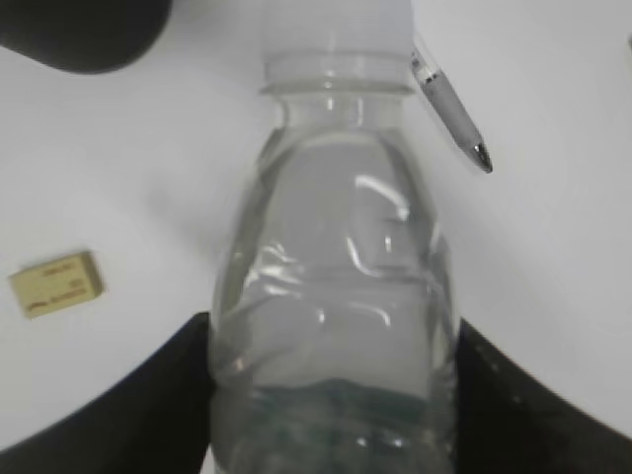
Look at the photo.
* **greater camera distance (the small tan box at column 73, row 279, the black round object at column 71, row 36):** The small tan box
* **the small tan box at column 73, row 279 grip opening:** 2.1 cm
